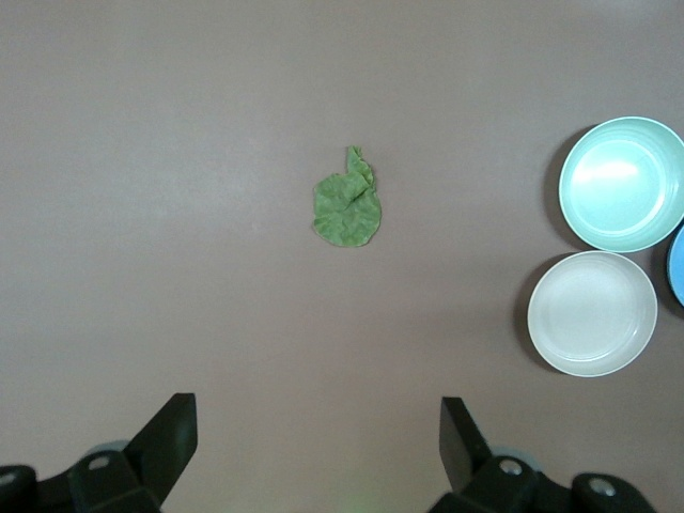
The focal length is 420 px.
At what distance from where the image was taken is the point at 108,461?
4.16 inches

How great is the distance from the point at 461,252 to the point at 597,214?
0.213m

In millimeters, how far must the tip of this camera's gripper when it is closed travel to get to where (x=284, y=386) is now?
532

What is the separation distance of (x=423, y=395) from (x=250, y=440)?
0.294 m

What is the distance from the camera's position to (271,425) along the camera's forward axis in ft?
2.225

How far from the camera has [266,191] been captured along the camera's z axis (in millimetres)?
634

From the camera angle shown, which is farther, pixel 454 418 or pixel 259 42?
pixel 259 42

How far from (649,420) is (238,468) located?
26.77 inches

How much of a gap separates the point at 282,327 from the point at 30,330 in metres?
0.409

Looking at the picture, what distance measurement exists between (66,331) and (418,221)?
1.931 feet

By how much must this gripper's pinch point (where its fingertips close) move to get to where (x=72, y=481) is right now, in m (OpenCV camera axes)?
(-0.056, -0.009, -0.065)

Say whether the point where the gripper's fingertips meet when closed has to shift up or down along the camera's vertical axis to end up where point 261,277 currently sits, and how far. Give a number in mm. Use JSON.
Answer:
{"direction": "up", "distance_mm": 37}

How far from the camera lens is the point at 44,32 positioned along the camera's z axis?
609 millimetres

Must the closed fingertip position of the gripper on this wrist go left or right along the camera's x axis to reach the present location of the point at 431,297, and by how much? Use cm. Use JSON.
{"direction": "right", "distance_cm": 14.5}

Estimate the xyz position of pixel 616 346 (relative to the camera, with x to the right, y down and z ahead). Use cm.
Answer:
(42.7, 13.5, 64.7)

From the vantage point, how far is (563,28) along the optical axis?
60.3cm

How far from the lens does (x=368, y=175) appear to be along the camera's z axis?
62.2cm

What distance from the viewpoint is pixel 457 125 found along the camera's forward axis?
2.035 feet

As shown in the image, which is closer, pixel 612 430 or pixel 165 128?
pixel 165 128

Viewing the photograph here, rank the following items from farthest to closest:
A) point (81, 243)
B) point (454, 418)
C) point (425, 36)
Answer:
point (81, 243) > point (425, 36) > point (454, 418)

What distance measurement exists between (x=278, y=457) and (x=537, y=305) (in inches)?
19.09

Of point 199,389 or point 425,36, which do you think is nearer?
point 425,36

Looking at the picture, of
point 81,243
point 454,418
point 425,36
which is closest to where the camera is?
point 454,418

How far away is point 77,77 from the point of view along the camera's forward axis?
61.6cm

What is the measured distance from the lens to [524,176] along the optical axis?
0.628 m

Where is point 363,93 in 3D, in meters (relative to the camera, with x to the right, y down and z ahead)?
(0.028, -0.250, 0.616)

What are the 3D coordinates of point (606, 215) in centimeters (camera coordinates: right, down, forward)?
(39.7, -6.9, 62.4)
